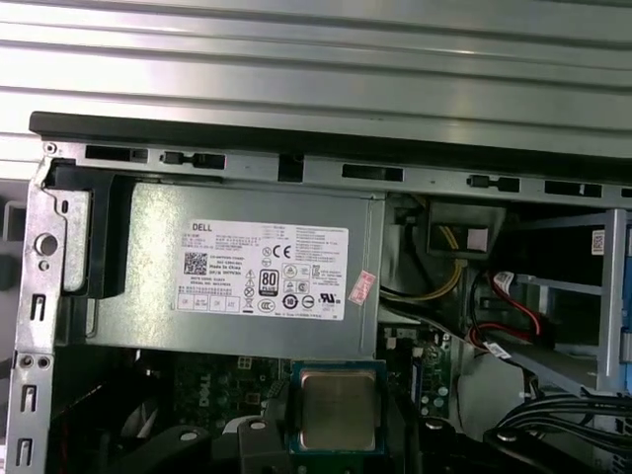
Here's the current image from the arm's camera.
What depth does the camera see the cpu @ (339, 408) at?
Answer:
The range from the camera to the cpu @ (339, 408) is 14.9 cm.
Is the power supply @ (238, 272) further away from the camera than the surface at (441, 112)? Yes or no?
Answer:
no
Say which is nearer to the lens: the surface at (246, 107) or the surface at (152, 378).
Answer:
Weighing the surface at (246, 107) against the surface at (152, 378) for camera distance, the nearer is the surface at (152, 378).
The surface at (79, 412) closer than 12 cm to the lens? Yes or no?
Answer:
no
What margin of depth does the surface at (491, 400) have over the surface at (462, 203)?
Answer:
The depth of the surface at (491, 400) exceeds that of the surface at (462, 203) by 15.6 cm.
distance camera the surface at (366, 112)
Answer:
The surface at (366, 112) lies at roughly 34.2 cm from the camera.
